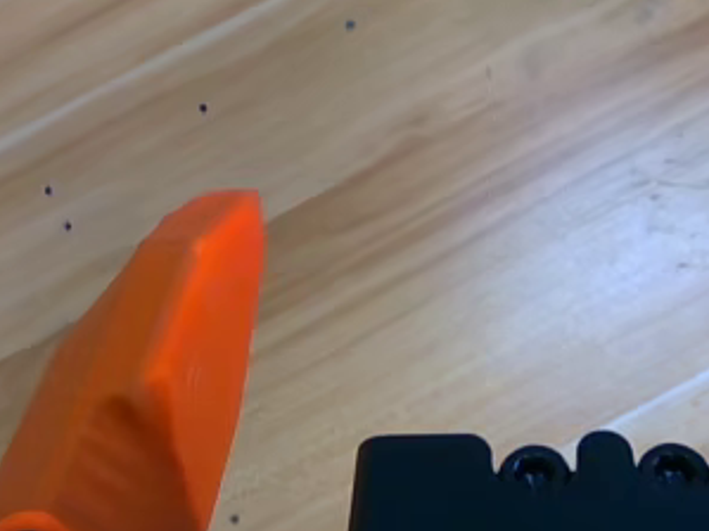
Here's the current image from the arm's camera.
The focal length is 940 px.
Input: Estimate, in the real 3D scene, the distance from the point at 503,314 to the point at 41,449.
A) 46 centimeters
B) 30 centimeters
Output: B) 30 centimeters
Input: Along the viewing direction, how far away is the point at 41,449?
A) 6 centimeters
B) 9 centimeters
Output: B) 9 centimeters
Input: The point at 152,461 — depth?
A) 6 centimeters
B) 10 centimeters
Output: B) 10 centimeters
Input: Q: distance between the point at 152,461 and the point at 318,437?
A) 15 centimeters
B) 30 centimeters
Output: B) 30 centimeters
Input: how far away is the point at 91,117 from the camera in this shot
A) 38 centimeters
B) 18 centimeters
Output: A) 38 centimeters
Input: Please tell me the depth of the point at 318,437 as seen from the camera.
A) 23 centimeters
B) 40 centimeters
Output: B) 40 centimeters
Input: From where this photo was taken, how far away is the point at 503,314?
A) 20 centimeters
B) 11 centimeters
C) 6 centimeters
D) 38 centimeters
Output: D) 38 centimeters
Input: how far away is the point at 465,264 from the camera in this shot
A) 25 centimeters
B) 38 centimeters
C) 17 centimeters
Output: B) 38 centimeters
